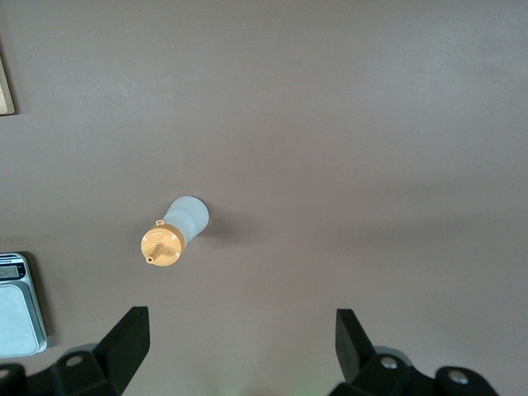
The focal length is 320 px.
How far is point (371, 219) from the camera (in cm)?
56.3
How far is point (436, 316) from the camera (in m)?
0.60
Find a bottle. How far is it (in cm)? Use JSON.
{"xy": [163, 242], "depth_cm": 40.8}
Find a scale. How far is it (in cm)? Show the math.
Pixel: (22, 332)
Edges: (23, 256), (23, 355)
Size in the image = 355 - 256 = 99 px
Actual size ≈ 19.0 cm
Distance from the camera = focal length · actual size / size in the image = 320 · 19.0 / 99 = 61.4 cm
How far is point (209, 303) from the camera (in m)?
0.61
